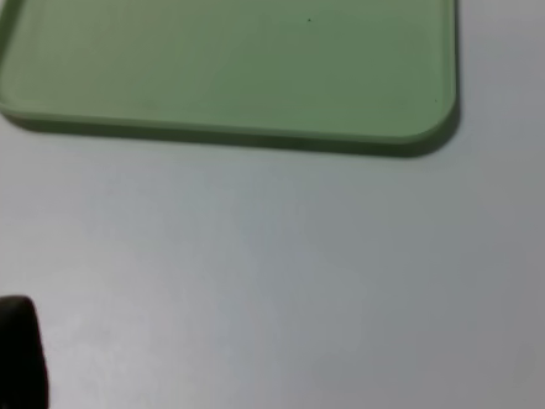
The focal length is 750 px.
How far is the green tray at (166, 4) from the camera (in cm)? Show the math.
True size ≈ 27.4 cm
Endpoints: (5, 4), (454, 4)
Size in pixels = 454 - 5 = 449 px
Depth = focal length × true size / size in pixels = 750 × 27.4 / 449 = 45.8 cm
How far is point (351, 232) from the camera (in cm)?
39.2
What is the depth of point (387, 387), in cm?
35.1
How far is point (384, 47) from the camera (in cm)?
45.3
